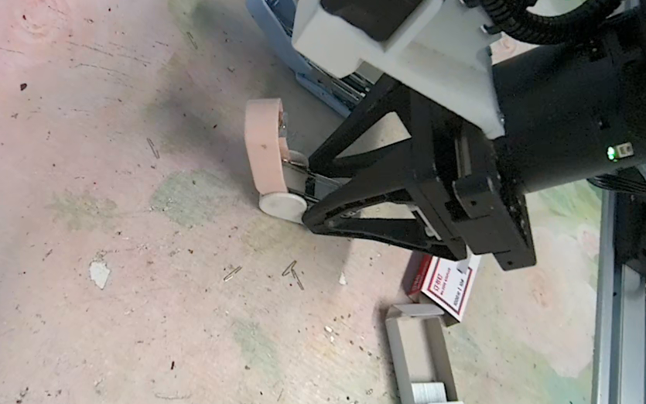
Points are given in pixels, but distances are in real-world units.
* **distance from point (618,257) to point (296,114):** 26.8 centimetres
* **distance from point (85,200) to point (387,301):** 17.9 centimetres
* **distance from point (528,89) to point (238,197):** 14.5 centimetres
* **point (56,141) camera distance:** 24.3 centimetres
